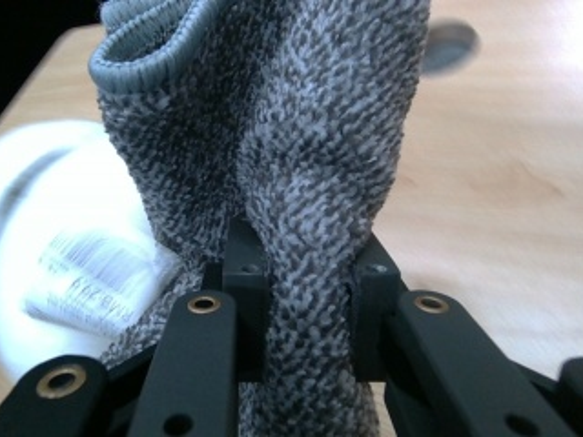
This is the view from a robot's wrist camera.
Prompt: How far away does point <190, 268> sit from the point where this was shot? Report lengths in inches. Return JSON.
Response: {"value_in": 4.1}

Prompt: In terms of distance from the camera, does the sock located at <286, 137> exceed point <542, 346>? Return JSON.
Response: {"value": false}

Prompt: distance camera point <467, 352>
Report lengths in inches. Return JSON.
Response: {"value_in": 2.4}

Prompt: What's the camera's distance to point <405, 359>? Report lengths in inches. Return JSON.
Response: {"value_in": 2.8}

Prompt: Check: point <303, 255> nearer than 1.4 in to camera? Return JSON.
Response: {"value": false}

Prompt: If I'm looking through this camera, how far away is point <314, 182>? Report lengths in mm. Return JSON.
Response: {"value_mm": 80}

